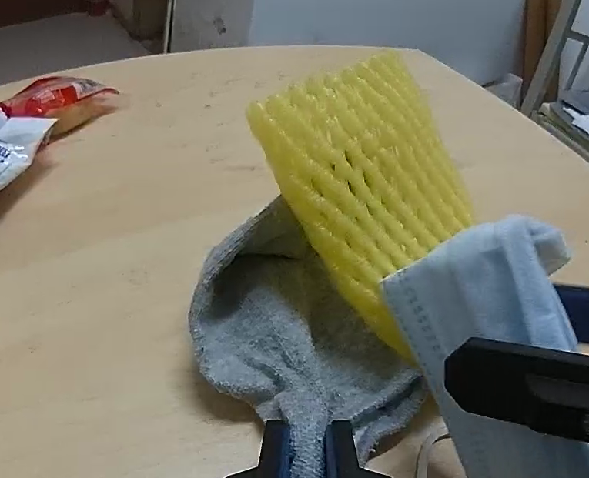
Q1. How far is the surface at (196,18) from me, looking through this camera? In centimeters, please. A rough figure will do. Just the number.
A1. 180

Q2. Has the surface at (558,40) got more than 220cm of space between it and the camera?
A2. no

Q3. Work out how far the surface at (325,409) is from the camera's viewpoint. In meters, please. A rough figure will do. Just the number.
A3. 0.12

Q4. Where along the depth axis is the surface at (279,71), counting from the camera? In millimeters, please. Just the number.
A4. 363

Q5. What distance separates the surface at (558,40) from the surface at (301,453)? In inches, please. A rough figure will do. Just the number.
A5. 58

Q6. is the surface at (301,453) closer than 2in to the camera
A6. no

